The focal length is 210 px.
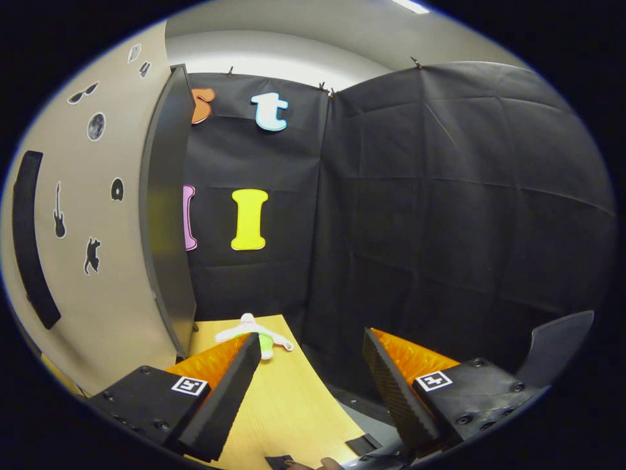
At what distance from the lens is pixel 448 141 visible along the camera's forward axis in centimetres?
52.6

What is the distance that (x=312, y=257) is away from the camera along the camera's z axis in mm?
1048

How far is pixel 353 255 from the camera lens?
85.9 centimetres

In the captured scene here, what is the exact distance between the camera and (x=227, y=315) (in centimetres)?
89.4

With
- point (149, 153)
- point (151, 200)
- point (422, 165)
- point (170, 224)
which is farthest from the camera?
point (422, 165)

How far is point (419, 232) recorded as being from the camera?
0.64 meters

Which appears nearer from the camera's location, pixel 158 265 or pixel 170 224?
pixel 158 265

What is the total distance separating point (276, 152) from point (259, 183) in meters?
0.18

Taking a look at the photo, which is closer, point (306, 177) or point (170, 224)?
point (170, 224)

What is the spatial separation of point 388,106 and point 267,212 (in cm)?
76.0

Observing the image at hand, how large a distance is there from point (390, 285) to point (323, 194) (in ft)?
1.86

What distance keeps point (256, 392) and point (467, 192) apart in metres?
0.88

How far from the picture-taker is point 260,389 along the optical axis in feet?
1.30

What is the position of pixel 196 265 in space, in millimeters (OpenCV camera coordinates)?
(-502, 146, 792)

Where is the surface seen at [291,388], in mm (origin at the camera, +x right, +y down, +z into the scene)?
(-55, 467, 418)

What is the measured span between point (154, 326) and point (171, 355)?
0.11m

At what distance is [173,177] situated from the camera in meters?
0.46

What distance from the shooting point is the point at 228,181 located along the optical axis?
81.0 centimetres

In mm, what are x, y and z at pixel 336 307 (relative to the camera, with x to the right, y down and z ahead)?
(112, 393, 937)

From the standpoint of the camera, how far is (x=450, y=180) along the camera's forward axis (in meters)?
0.54

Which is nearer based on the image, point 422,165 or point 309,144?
point 422,165

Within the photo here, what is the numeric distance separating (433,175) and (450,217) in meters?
0.17

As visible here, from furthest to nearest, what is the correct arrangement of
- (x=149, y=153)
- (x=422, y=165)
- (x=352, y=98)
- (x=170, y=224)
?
(x=352, y=98) → (x=422, y=165) → (x=170, y=224) → (x=149, y=153)
